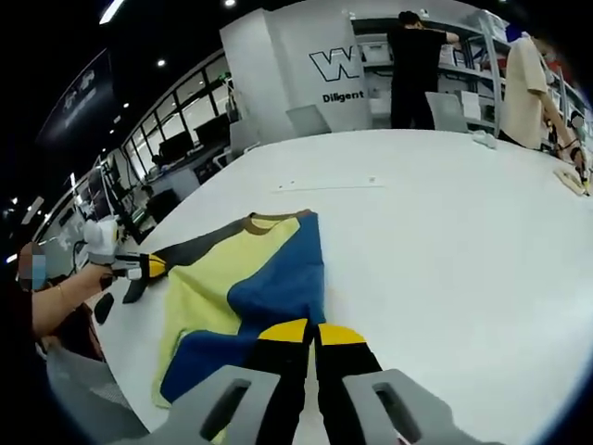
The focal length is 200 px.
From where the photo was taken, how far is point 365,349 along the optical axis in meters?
0.073

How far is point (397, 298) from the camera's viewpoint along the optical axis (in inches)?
7.73

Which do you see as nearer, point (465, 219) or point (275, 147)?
point (465, 219)

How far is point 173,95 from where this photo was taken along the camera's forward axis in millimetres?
2681

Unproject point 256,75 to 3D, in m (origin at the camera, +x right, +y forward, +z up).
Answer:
(-0.634, 1.788, 1.942)

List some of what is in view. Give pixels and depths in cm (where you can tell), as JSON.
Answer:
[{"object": "blue sleeve", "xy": [278, 287]}, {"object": "dark sleeve", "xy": [199, 248], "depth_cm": 35.4}]

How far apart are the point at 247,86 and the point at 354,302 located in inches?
105.41

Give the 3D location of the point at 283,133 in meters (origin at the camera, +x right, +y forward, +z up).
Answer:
(-0.291, 2.213, 1.226)

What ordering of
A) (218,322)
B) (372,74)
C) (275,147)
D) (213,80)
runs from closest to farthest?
1. (218,322)
2. (275,147)
3. (372,74)
4. (213,80)

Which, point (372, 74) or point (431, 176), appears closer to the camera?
point (431, 176)

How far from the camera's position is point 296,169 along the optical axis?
1.921 ft

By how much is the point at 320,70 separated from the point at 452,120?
5.528 feet

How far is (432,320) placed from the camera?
0.533 feet

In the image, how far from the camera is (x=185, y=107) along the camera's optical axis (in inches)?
114.32

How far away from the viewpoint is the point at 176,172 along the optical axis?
6.046 feet

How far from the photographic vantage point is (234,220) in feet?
1.399

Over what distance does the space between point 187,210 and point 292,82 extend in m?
2.323
